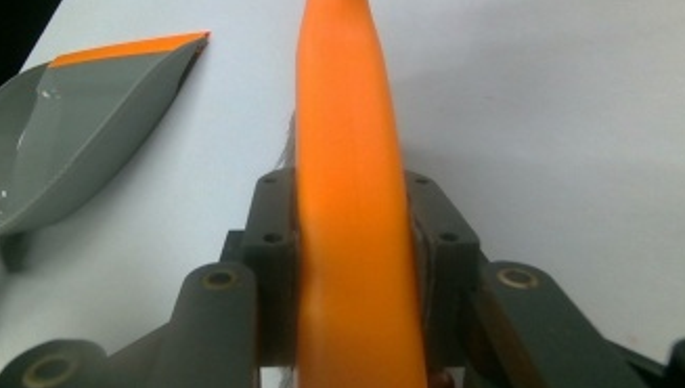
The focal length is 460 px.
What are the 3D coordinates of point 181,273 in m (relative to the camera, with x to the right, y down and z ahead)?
(-0.064, 0.032, 0.177)

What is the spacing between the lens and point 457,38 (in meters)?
0.16

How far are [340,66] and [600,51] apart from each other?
0.278 ft

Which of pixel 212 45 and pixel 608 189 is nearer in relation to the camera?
pixel 608 189

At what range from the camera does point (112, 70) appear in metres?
0.28

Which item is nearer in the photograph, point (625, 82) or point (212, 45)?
point (625, 82)

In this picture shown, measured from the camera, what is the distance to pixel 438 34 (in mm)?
165

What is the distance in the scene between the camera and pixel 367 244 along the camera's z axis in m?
0.08

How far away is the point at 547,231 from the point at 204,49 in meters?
0.20

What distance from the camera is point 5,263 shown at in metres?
0.25

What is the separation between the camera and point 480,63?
0.15 meters

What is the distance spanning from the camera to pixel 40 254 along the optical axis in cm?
23.4

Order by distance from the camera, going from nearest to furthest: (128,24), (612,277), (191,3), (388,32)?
(612,277) → (388,32) → (191,3) → (128,24)

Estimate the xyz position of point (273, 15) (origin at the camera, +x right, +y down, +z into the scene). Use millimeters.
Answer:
(-34, -88, 220)

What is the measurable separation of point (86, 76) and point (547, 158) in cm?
28.8

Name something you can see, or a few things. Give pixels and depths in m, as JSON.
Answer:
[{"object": "orange handle", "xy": [350, 233], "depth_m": 0.081}]

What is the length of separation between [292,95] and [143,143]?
0.308 ft

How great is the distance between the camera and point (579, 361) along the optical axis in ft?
0.18
